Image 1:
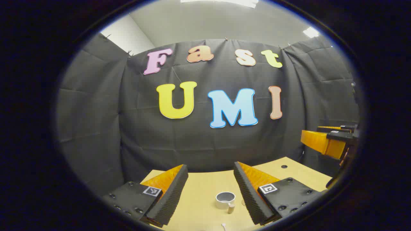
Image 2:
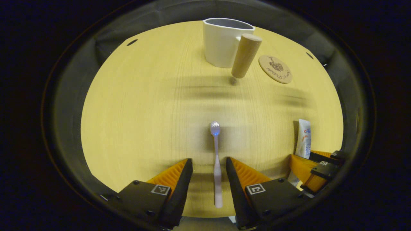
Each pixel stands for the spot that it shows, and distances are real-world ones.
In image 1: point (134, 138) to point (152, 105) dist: 41.1 cm
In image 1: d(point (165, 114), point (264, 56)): 112.5 cm
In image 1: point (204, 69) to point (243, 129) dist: 62.9 cm
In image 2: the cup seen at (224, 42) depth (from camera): 11.3 cm
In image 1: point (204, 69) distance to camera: 75.9 cm
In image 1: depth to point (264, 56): 72.0 cm
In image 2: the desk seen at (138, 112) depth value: 16.2 cm
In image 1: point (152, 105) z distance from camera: 76.4 cm
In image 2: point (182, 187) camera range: 7.4 cm
